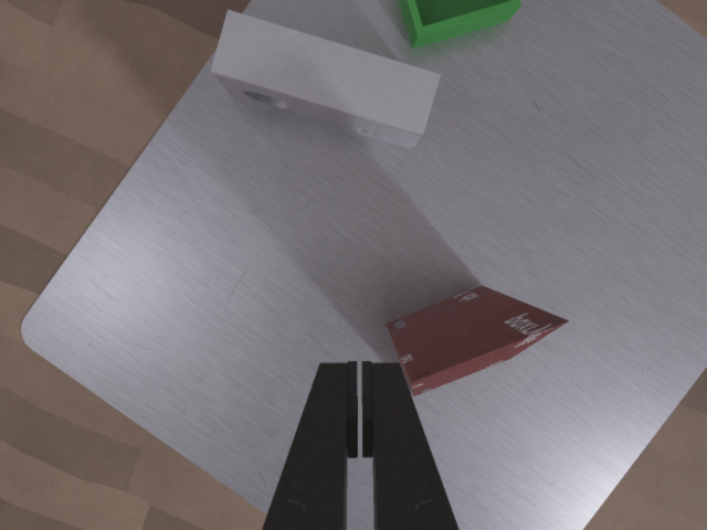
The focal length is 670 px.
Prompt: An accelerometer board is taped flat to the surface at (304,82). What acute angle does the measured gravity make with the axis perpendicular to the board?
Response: 0°

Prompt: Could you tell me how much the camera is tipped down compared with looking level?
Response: 87°

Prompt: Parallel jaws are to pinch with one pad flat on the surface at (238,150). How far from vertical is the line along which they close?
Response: 0°

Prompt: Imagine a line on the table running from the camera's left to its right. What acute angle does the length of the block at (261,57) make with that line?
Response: 16°

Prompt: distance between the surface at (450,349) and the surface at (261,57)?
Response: 14.0 centimetres

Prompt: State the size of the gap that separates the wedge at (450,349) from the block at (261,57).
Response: 7.4 centimetres

